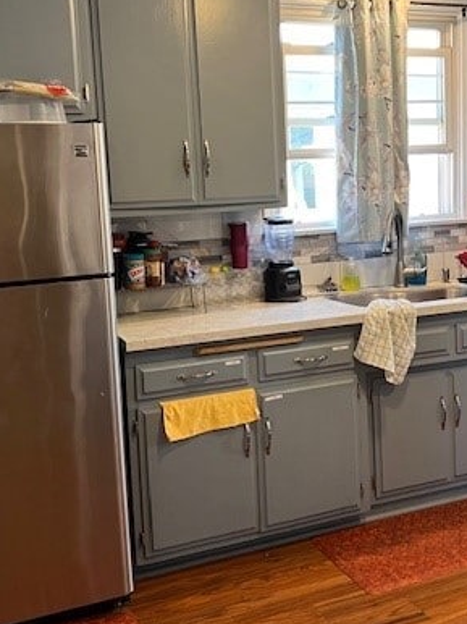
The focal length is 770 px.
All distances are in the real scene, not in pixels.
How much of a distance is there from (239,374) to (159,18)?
4.54ft

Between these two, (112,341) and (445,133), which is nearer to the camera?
(112,341)

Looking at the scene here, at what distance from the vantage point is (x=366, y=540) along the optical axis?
304 centimetres

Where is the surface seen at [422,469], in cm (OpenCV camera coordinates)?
(79, 65, 318)

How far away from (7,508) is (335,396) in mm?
1235

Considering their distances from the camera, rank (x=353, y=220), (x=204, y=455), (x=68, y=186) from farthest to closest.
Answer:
(x=353, y=220) > (x=204, y=455) > (x=68, y=186)

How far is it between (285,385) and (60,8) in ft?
5.19

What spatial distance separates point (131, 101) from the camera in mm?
2901

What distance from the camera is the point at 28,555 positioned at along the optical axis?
8.27 feet

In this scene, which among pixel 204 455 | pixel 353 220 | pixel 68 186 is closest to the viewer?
pixel 68 186

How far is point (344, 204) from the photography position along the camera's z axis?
352 cm

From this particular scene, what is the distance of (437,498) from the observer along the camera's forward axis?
331 cm

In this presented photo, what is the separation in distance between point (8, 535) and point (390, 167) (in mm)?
2228

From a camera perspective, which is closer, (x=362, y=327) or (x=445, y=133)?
(x=362, y=327)

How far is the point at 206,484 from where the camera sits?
2.83 metres

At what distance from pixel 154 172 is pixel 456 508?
1.89 m

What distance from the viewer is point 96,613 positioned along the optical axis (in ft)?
8.80

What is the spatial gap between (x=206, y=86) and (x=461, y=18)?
1.57 m

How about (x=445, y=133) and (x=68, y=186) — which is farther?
(x=445, y=133)

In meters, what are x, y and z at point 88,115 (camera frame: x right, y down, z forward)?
(-0.54, -0.73, 2.83)

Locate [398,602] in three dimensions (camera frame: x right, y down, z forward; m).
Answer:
(0.55, 0.97, 2.60)

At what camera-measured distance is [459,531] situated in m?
3.07

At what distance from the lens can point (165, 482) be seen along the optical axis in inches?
109
